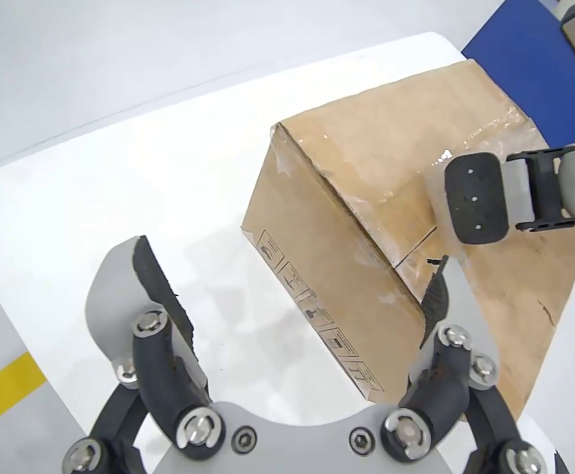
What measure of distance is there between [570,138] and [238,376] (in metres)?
1.12

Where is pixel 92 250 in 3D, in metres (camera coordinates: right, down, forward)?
(-0.185, 0.013, 0.267)

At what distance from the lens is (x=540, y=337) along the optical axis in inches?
7.22

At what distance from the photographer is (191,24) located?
136.1 cm

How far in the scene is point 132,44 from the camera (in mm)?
1207

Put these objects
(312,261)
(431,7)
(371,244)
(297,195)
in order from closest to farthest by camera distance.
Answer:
(371,244) < (297,195) < (312,261) < (431,7)

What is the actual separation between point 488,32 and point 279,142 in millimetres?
1054

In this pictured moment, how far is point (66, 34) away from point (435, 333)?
65.70 inches

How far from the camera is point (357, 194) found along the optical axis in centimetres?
17.9

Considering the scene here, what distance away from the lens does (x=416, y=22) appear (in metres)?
2.11

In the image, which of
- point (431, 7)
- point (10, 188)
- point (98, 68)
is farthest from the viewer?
point (431, 7)

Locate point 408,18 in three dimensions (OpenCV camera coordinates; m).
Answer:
(0.930, -1.698, 2.080)

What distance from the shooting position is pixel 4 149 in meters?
0.90

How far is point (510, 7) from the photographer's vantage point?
2.427 feet

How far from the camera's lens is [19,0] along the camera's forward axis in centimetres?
112.2

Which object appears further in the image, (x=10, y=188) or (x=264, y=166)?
(x=10, y=188)

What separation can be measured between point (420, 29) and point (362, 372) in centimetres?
268.5

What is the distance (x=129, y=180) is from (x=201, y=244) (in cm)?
10.5

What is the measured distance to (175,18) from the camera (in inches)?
52.74

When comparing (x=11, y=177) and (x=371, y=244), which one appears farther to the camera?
(x=11, y=177)

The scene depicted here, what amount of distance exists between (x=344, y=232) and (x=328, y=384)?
186mm

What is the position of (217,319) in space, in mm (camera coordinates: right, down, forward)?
(-70, 81, 277)
